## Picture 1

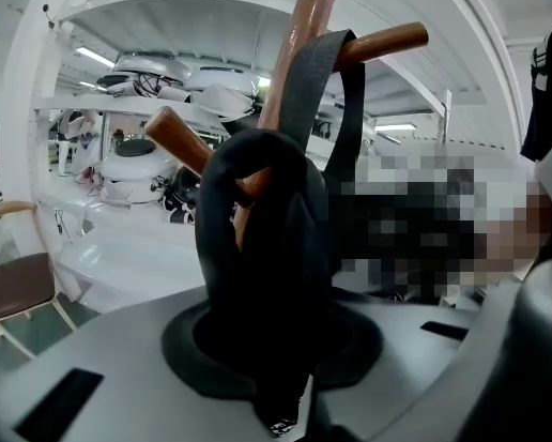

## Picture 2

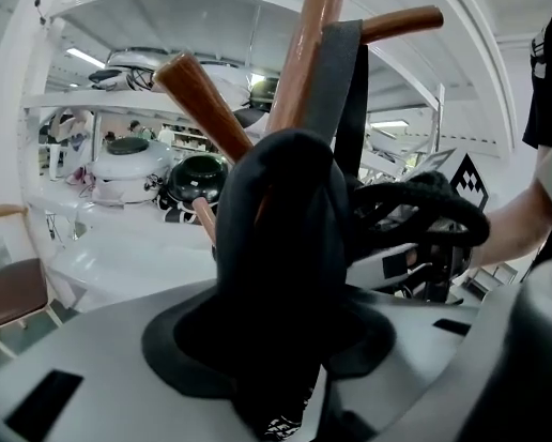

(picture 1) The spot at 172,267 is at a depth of 0.493 metres.
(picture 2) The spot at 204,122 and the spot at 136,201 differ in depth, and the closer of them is the spot at 204,122.
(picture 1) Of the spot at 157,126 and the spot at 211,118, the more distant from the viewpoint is the spot at 211,118.
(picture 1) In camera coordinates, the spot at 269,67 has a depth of 0.779 metres.
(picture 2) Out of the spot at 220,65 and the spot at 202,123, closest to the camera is the spot at 202,123.
